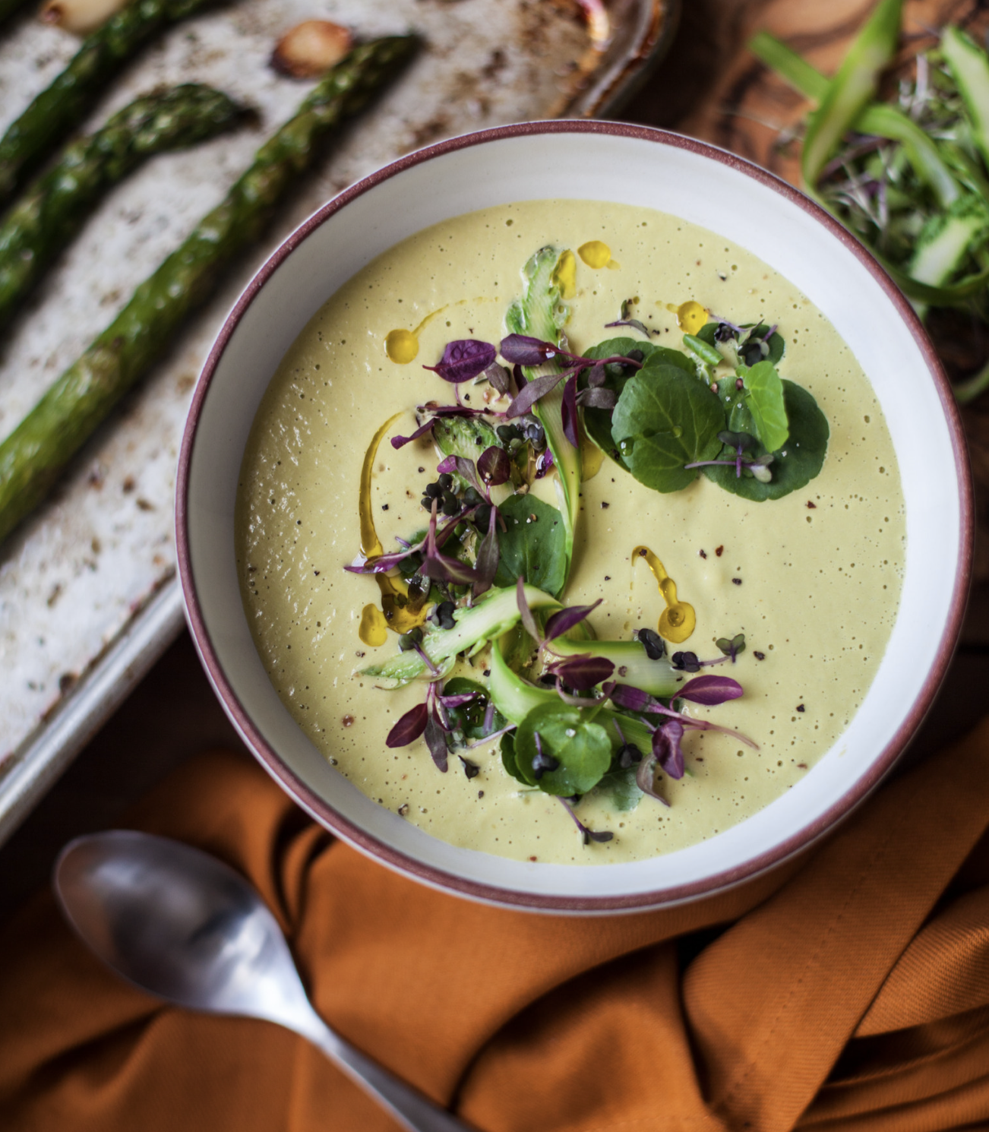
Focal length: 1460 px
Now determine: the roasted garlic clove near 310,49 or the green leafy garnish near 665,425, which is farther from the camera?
roasted garlic clove
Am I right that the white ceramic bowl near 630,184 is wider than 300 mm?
No.
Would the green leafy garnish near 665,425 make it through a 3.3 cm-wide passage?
Yes.
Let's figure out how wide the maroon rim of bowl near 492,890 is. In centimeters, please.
16.0
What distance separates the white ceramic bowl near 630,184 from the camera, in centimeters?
31.1
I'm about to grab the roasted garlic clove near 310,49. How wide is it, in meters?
0.014
